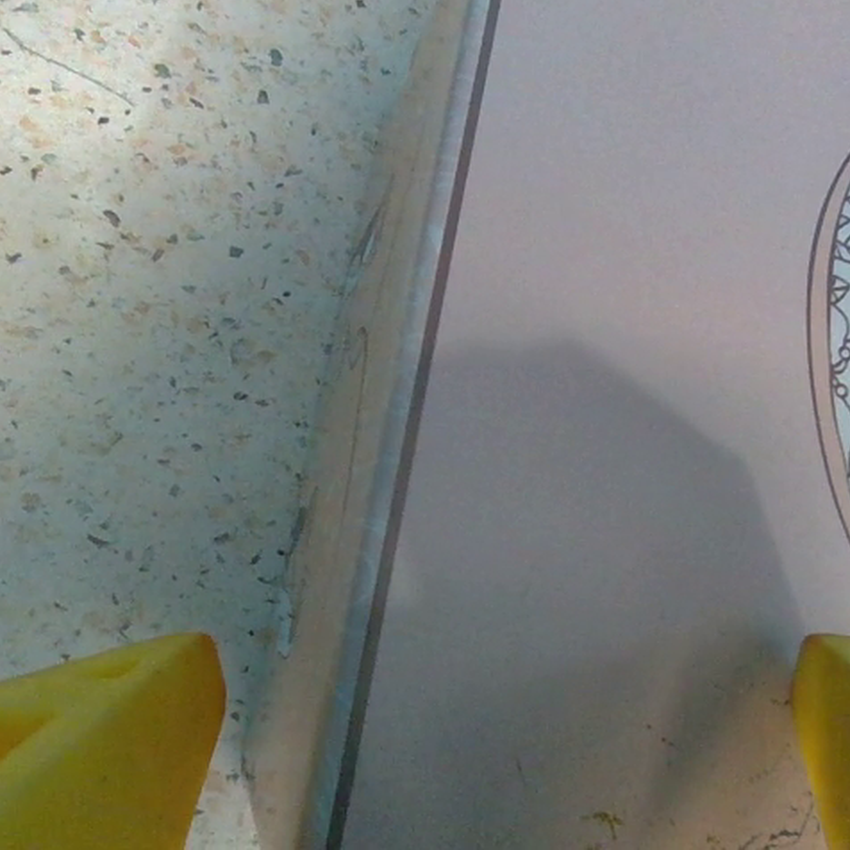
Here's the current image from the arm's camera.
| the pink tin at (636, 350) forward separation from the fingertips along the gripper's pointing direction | 2.3 centimeters |
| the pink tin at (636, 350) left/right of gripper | right |
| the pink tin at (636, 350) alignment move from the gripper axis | right by 1.8 centimeters / up by 3.7 centimeters |
